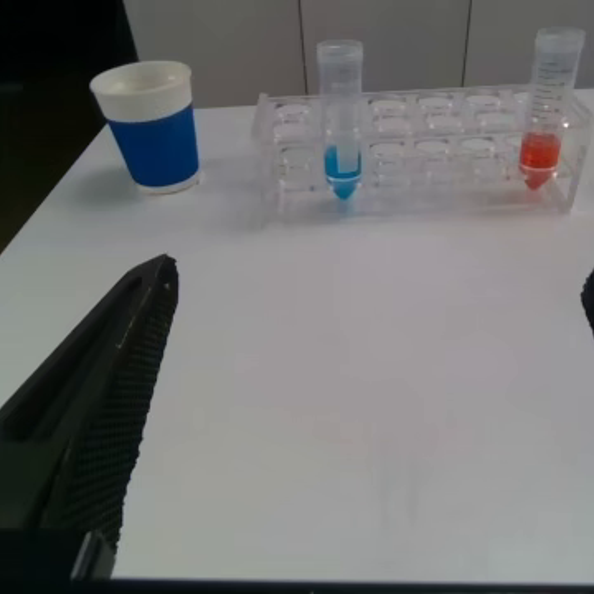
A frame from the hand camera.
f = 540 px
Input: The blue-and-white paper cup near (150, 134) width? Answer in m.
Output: Around 0.063 m across.
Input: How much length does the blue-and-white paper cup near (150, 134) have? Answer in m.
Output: Approximately 0.106 m.
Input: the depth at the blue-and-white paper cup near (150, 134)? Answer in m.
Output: Approximately 0.420 m.
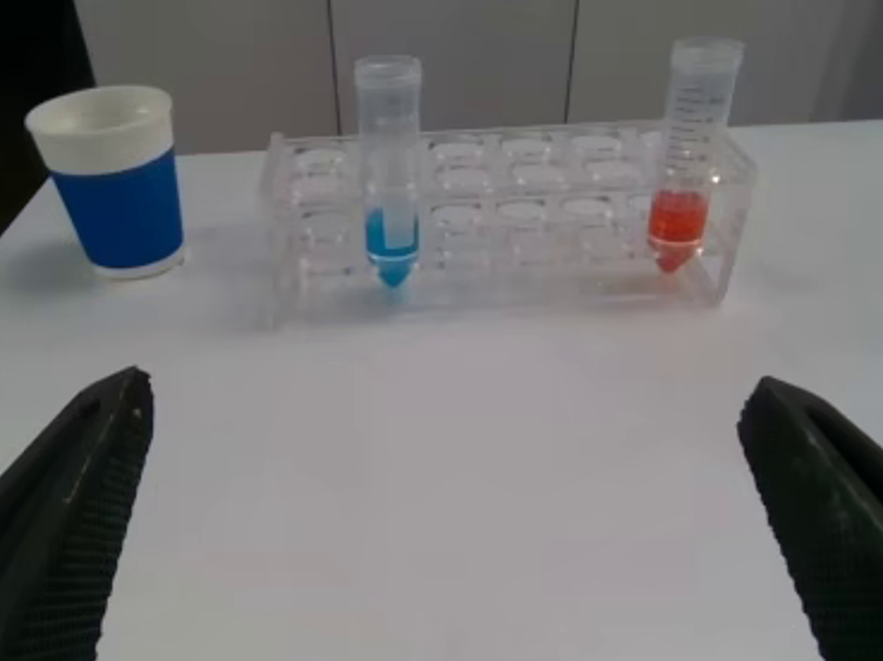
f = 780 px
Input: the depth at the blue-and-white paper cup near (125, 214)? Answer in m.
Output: Approximately 0.431 m.
